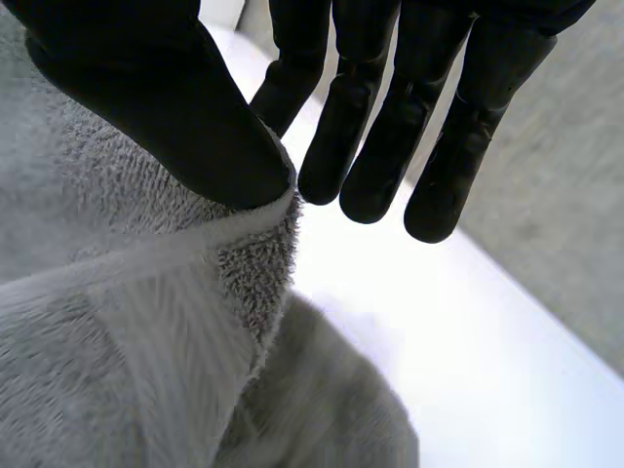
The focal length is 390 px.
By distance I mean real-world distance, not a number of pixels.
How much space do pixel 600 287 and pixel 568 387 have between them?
0.530ft

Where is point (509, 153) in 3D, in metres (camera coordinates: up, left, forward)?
(0.116, -0.302, 0.574)

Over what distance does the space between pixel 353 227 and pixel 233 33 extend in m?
0.651

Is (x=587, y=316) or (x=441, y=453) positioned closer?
(x=441, y=453)

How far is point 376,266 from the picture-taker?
1.449 feet

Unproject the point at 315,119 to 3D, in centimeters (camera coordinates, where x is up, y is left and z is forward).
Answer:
(20.7, -1.3, 71.5)

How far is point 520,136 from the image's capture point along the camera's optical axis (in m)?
0.561

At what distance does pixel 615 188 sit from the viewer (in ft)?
1.627

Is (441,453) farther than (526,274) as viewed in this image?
No

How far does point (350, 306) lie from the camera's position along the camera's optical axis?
0.370 metres

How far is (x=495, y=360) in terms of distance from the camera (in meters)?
0.417

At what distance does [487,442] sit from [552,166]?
398 millimetres

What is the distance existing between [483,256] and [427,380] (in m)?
0.313

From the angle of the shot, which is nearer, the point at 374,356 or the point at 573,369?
the point at 374,356

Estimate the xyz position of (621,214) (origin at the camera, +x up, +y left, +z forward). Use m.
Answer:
(0.021, -0.408, 0.496)

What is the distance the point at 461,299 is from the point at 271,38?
0.703 meters

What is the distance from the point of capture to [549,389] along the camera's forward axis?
425 mm

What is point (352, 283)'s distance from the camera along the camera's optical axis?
398mm

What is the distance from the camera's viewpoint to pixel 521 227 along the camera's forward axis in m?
0.578

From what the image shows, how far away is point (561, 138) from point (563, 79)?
0.079 metres

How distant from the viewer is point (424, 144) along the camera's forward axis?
2.161ft
